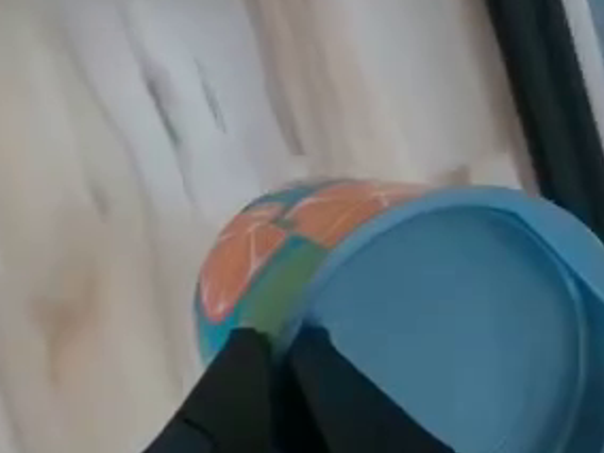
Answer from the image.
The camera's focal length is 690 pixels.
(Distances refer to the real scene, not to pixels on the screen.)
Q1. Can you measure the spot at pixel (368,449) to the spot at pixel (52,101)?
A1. approximately 23.3cm

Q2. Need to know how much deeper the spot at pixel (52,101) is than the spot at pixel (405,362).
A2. approximately 13.7cm

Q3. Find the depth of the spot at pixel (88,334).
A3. approximately 27.0cm

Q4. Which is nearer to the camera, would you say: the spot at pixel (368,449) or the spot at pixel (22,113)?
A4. the spot at pixel (368,449)

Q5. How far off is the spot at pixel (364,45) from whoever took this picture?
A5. approximately 29.9cm

